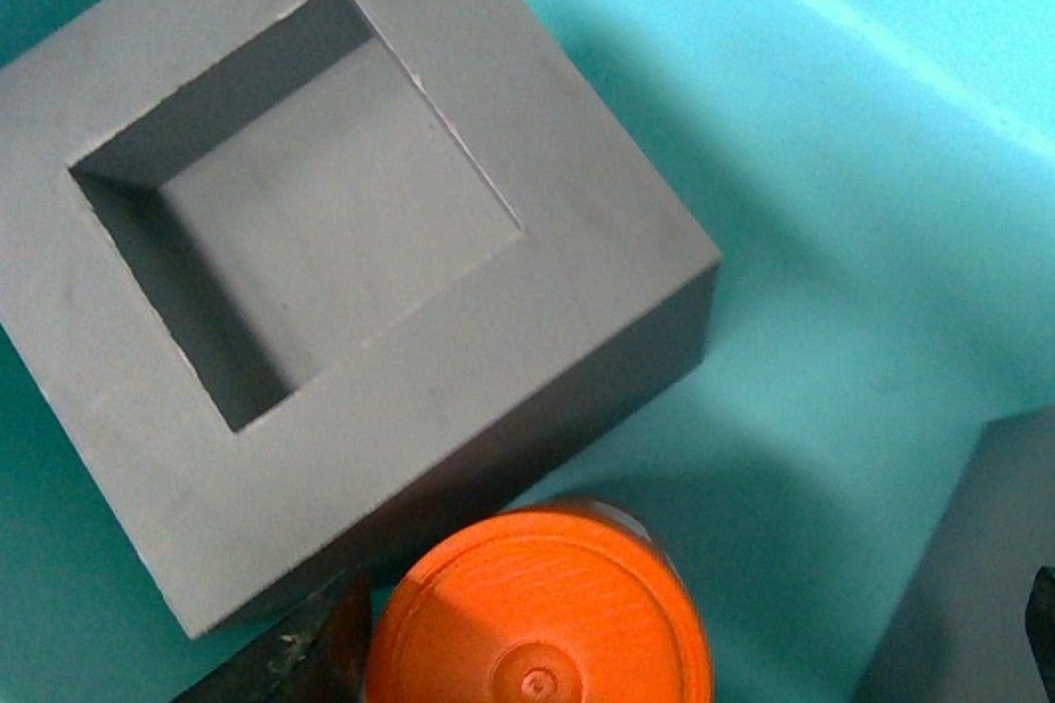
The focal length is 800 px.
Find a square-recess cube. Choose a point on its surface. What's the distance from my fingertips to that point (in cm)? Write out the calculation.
Where the fingertips would meet: pixel (680, 588), depth ≈ 10.0 cm
Square-recess cube: pixel (331, 259), depth ≈ 12.6 cm
Forward = object depth − fingertip depth = 12.6 − 10.0 = 2.6 cm
Right of the fingertips ≈ -5.4 cm
Down from the fingertips ≈ -4.7 cm
Distance = √(forward² + right² + down²) = √(2.6² + (-5.4)² + (-4.7)²) = 7.6 cm
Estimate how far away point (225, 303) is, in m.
0.124
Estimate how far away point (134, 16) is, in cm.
12.1
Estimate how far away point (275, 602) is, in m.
0.115
